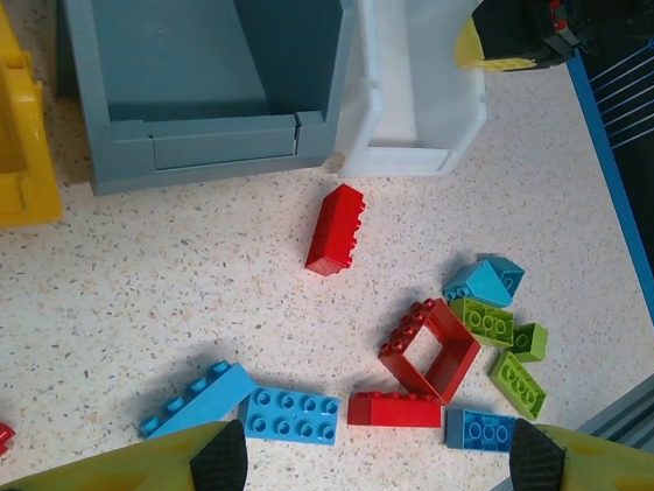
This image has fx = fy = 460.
Side offset from my fingertips to the green brick at pixel (511,378)?
Answer:
Right: 0.124 meters
Side offset from my fingertips to the blue brick at pixel (472,430)?
Answer:
Right: 0.078 meters
Side offset from my fingertips to the grey bin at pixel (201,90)?
Answer:
Left: 0.131 meters
Side offset from my fingertips to the red lego at pixel (338,224)?
Answer:
Left: 0.031 meters
